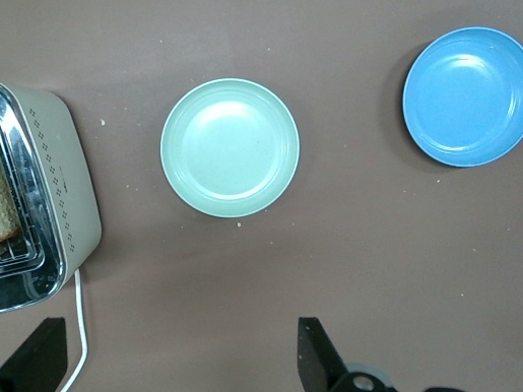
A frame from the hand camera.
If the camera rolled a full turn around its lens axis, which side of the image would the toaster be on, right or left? left
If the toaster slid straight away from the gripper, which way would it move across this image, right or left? left
